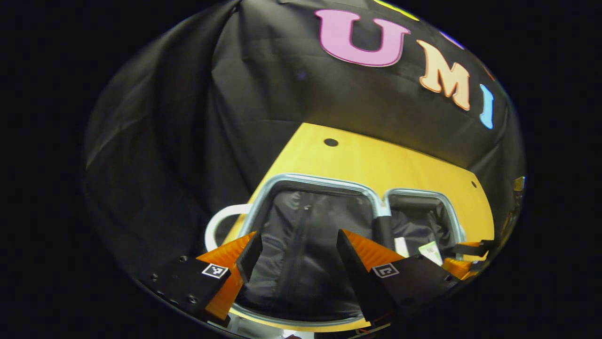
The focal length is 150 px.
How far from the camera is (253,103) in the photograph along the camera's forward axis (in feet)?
1.851

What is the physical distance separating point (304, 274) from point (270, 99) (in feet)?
2.192

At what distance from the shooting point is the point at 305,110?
57.2cm

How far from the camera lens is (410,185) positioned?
0.395 m

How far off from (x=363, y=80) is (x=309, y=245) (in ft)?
1.875

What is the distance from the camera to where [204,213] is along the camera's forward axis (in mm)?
699

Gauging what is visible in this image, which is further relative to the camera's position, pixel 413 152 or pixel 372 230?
pixel 413 152

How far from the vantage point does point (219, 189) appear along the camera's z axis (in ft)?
2.415

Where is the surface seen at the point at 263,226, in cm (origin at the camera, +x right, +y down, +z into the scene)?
(-6.6, 10.9, 24.4)

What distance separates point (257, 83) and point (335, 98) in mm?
323

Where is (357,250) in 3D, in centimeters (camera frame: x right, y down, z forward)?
(4.4, 6.9, 9.7)

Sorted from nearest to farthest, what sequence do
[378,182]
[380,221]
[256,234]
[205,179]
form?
1. [256,234]
2. [380,221]
3. [378,182]
4. [205,179]

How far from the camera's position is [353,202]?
0.283 m

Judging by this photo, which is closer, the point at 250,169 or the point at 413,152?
the point at 413,152

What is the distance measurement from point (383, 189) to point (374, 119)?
1.079 ft

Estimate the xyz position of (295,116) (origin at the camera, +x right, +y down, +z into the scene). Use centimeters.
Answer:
(-2.5, -27.4, 60.5)

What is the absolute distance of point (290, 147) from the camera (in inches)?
19.27

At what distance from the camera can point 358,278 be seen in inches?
2.78

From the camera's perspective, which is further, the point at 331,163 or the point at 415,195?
the point at 331,163

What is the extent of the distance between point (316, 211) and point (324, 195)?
46 mm

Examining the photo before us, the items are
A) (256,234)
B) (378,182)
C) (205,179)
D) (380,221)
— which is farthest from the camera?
(205,179)

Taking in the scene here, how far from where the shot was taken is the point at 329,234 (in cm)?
23.8

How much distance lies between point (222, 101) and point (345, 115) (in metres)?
0.535
